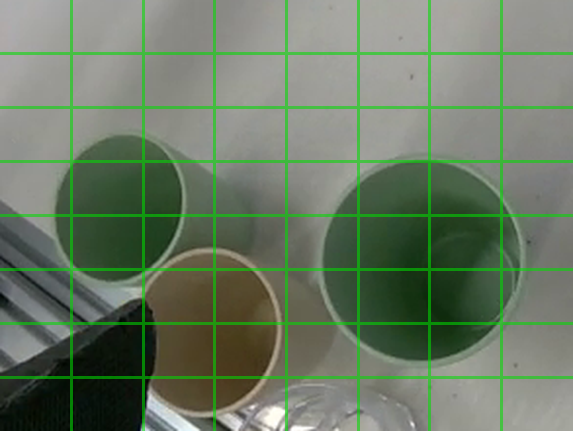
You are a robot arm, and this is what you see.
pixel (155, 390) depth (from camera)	36.7 cm.
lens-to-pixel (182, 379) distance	38.8 cm.
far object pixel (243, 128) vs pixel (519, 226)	Pixel (243, 128).
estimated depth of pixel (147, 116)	51.9 cm.
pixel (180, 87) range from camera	51.3 cm.
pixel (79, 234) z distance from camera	41.4 cm.
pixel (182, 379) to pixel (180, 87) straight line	20.7 cm.
